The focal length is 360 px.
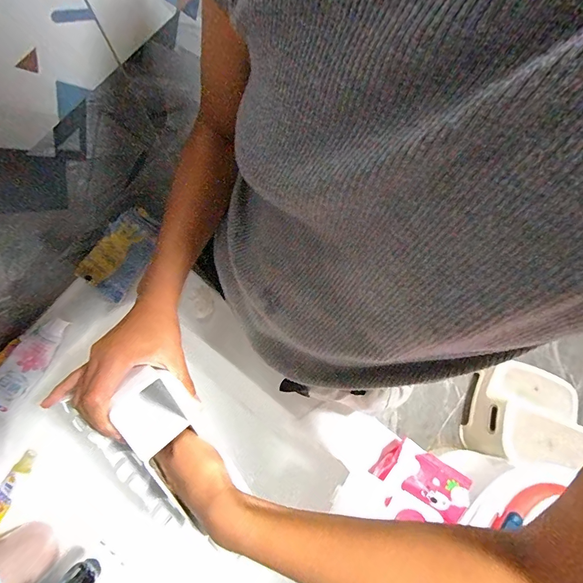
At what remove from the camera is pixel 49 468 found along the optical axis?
47.8cm

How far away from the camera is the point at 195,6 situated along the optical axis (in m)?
0.39

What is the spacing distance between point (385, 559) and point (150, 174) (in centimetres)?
50.2

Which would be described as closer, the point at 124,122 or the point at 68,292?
the point at 124,122

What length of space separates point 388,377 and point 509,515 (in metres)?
0.69

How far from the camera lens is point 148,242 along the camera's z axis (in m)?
0.50

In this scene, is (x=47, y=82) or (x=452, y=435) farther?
(x=452, y=435)

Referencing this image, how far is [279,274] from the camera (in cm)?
31.3

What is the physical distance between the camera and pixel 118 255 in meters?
0.48

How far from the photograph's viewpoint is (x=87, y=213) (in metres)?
0.46

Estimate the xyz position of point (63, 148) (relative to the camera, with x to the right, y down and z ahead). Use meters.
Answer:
(-0.245, -0.154, 0.367)

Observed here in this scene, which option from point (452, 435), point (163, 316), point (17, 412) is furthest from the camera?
point (452, 435)

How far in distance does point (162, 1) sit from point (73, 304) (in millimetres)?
395

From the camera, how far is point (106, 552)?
0.47 meters

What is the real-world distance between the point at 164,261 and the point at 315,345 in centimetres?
17.2

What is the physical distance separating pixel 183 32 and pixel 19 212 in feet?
0.90

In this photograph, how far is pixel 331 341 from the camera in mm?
296

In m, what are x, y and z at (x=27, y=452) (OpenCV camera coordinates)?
(-0.364, 0.221, 0.475)

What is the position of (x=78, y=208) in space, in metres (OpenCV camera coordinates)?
(-0.272, -0.107, 0.439)

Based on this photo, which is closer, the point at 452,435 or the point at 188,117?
the point at 188,117

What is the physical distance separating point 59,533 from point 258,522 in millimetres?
371

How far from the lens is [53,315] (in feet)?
1.64

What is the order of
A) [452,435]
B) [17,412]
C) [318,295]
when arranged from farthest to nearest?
[452,435] → [17,412] → [318,295]
